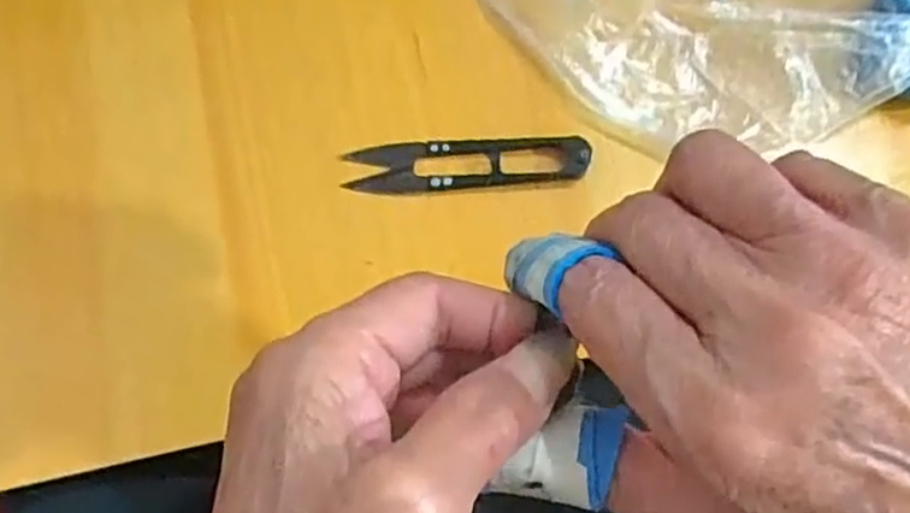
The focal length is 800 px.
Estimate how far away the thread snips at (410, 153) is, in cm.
34.4
